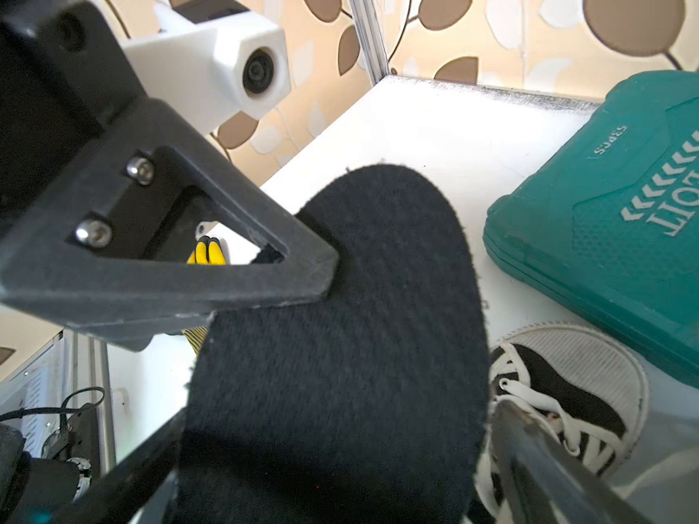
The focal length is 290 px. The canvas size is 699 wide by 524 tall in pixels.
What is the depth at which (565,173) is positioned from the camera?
281 millimetres

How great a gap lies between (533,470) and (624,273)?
8.27 inches

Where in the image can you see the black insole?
(336,363)

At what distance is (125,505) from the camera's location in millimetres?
63

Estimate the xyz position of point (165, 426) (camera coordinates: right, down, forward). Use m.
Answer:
(-0.051, 0.043, 0.080)

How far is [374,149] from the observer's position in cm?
49.9

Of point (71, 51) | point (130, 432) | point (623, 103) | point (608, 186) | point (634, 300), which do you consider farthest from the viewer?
point (130, 432)

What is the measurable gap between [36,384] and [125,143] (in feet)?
2.107

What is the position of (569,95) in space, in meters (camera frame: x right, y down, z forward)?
(0.319, -0.227, 0.437)

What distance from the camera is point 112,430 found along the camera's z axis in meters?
0.368

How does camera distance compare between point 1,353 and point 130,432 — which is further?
point 1,353

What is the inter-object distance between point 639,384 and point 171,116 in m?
0.289

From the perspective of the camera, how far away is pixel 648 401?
0.193m

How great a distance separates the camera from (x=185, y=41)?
120 mm

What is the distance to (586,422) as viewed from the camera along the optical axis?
0.190m

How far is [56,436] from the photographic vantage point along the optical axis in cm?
38.0

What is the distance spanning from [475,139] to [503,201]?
0.179 meters

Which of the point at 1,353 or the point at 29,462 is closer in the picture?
the point at 29,462
